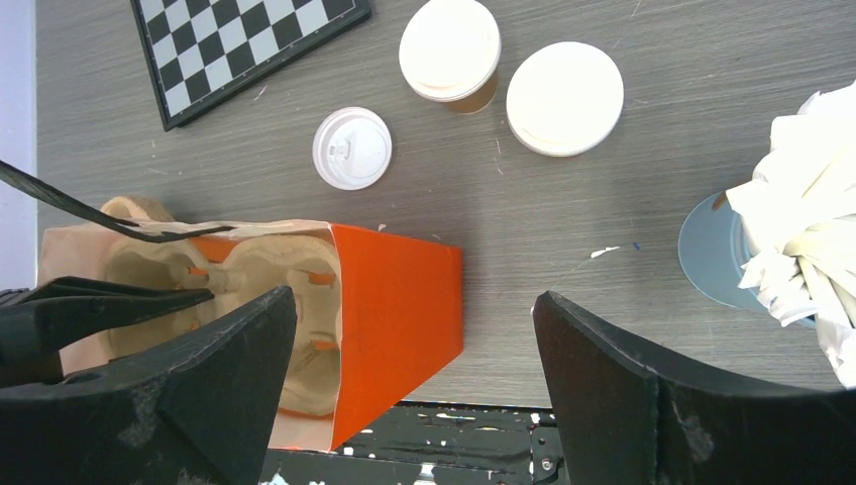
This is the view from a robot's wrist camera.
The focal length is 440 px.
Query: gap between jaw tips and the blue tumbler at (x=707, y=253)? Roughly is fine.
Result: Around 29 cm to the blue tumbler at (x=707, y=253).
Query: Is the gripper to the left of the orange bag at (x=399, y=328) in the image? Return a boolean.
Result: False
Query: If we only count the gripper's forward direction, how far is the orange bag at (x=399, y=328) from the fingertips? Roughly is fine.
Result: 7 cm in the pointing direction.
